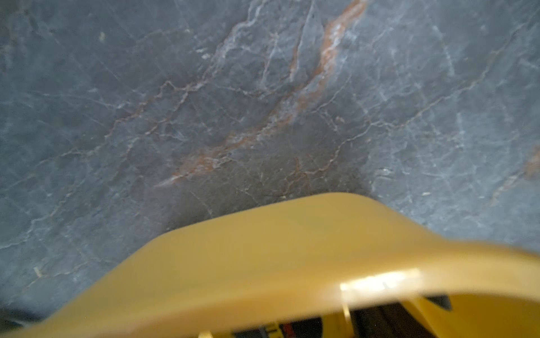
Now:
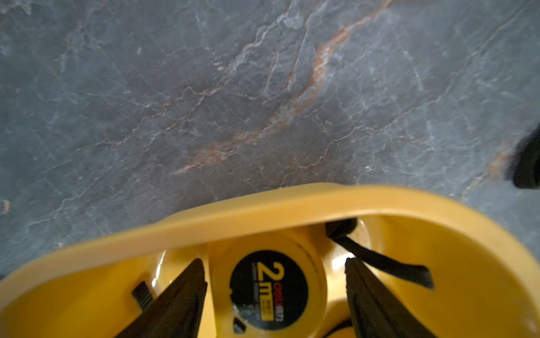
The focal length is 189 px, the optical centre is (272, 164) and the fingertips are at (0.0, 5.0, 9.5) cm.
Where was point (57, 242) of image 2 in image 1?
[32, 267]
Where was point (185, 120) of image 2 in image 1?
[167, 123]
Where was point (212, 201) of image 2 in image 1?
[206, 217]
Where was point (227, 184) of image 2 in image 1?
[221, 196]
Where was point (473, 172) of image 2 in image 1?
[508, 170]
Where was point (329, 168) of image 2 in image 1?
[341, 172]
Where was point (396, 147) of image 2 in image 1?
[420, 145]
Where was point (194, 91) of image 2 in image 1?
[175, 86]
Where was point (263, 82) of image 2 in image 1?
[259, 72]
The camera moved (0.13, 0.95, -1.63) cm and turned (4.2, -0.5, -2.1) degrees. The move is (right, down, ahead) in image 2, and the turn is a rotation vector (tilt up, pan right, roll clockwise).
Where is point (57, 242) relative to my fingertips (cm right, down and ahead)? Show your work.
In image 1: (32, 267)
Lens distortion: small
Corrected for the turn = (32, 267) rotated by (-4.2, 0.5, 2.1) degrees = (22, 275)
Shift in x = 22 - 57 = -35 px
Pixels from centre = 22 - 272 = -250 px
Depth = (focal length * move right - pixels from centre * move ahead) / shift = (189 * 0.13 - (-250) * (-1.63)) / (-35) = (24.57 - 407.5) / (-35) = -382.93 / (-35) = 10.9 cm
Right of the camera ≈ -12.5 cm
Down from the camera ≈ 4.3 cm
Offset = (right, down, depth) - fingertips = (-12.5, 4.3, 10.9) - (0.0, 5.0, 9.5) = (-12.5, -0.7, 1.4) cm
Between the fingers? no
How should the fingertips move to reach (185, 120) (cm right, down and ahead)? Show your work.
In image 1: (167, 123)
Lens distortion: small, but non-square pixels can throw off triangulation
Depth ≈ 10.4 cm
Right of the camera ≈ -4.8 cm
Down from the camera ≈ -2.2 cm
Offset = (right, down, depth) - fingertips = (-4.8, -2.2, 10.4) - (0.0, 5.0, 9.5) = (-4.8, -7.2, 0.9) cm
Between the fingers? no
